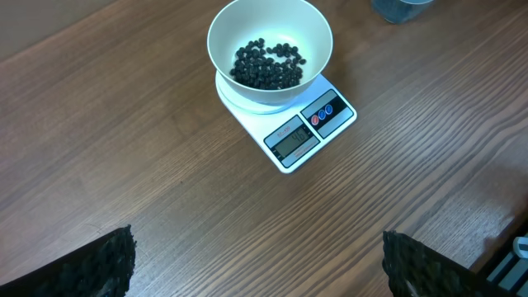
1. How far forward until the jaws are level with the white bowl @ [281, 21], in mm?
Around 384mm forward.
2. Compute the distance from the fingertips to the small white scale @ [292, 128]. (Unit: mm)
312mm from the fingertips.
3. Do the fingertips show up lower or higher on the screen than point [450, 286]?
In the image, the fingertips appear higher than point [450, 286].
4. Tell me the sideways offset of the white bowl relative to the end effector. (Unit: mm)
Should be 26mm right.
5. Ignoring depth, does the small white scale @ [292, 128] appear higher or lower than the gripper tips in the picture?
In the picture, the small white scale @ [292, 128] appears higher than the gripper tips.
